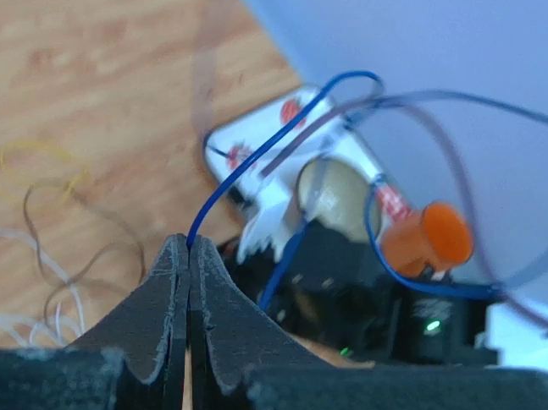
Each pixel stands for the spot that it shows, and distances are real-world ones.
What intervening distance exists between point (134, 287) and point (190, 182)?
159 millimetres

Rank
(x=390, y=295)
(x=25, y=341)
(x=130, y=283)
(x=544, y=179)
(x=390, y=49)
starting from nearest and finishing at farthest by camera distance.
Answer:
(x=390, y=295) → (x=25, y=341) → (x=130, y=283) → (x=544, y=179) → (x=390, y=49)

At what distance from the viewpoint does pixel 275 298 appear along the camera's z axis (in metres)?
0.43

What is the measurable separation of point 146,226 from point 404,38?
0.44 meters

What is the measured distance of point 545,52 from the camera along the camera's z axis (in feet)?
2.25

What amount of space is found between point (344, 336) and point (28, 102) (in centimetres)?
44.7

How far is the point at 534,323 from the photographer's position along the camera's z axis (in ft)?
1.40

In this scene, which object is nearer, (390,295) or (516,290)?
(390,295)

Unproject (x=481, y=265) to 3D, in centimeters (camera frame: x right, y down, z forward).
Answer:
(29.8, 8.7, 86.1)

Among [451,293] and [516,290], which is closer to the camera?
[451,293]

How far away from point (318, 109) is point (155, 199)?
32.1 cm

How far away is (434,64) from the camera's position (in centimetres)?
77.3

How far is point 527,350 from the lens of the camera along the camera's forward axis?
41.4 centimetres

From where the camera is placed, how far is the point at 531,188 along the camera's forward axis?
30.19 inches

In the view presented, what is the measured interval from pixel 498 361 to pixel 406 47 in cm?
49.8

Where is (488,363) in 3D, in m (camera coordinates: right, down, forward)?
(0.147, 0.110, 0.413)

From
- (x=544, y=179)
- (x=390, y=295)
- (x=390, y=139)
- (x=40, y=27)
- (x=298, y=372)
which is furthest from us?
(x=390, y=139)

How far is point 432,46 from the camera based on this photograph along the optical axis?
2.507 ft

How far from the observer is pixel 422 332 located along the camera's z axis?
433mm

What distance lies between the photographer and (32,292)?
53.8 centimetres

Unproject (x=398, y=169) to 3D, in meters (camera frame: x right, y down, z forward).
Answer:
(0.186, -0.056, 0.879)

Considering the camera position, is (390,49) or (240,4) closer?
(390,49)

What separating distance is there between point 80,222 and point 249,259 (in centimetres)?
23.1
